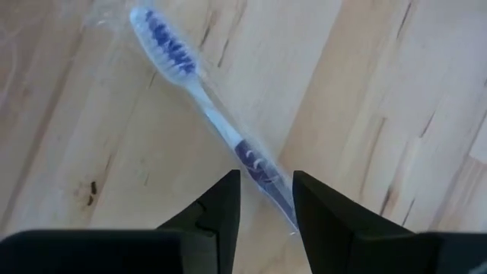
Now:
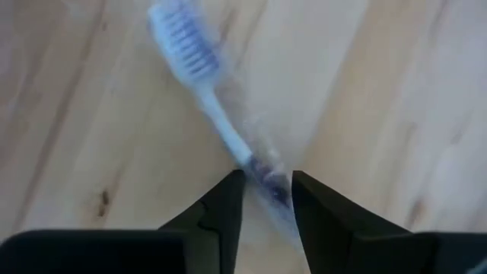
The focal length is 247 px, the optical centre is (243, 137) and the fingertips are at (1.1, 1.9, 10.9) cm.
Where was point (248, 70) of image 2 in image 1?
[231, 69]
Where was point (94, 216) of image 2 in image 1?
[84, 205]
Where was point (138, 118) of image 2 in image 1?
[126, 113]
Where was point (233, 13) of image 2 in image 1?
[215, 15]
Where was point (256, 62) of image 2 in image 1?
[237, 62]
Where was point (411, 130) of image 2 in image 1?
[382, 124]
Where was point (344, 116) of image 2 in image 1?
[318, 111]
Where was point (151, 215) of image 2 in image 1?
[143, 206]
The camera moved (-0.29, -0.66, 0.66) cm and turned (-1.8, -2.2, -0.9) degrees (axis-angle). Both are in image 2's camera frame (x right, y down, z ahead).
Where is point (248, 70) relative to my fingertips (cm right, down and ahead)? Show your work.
Same point in image 1: (231, 69)
Lens distortion: small
Without the rotation = (231, 69) rotated by (1.8, 2.2, 0.9) degrees = (242, 61)
Parallax in y = 61 - 70 = -9 px, too small to triangulate
Estimated depth ~ 9.6 cm
Right of the camera = (x - centre x) * depth / focal length = (248 - 243) * 9.6 / 247 = 0.2 cm
Down from the camera = (y - centre y) * depth / focal length = (70 - 137) * 9.6 / 247 = -2.6 cm
From the fingertips = (right, down, depth) - fingertips = (0.2, -2.6, 9.6) - (1.1, 1.9, 10.9) = (-0.9, -4.5, -1.3) cm
Would closing now pinch that exact spot? no
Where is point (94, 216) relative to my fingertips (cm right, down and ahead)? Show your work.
Same point in image 1: (84, 205)
Lens distortion: small
Without the rotation = (84, 205) rotated by (1.8, 2.2, 0.9) degrees = (97, 193)
Parallax in y = 193 - 216 = -23 px
Pixels from centre = 193 - 137 = 56 px
Depth = (focal length * move down - pixels from centre * move ahead) / parallax = (247 * (-0.66) - 56 * 0.66) / (-23) = (-163.02 - 36.96) / (-23) = -199.98 / (-23) = 8.7 cm
Right of the camera = (x - centre x) * depth / focal length = (94 - 243) * 8.7 / 247 = -5.2 cm
Down from the camera = (y - centre y) * depth / focal length = (216 - 137) * 8.7 / 247 = 2.8 cm
From the fingertips = (right, down, depth) - fingertips = (-5.2, 2.8, 8.7) - (1.1, 1.9, 10.9) = (-6.3, 0.9, -2.2) cm
Would closing now pinch that exact spot? no
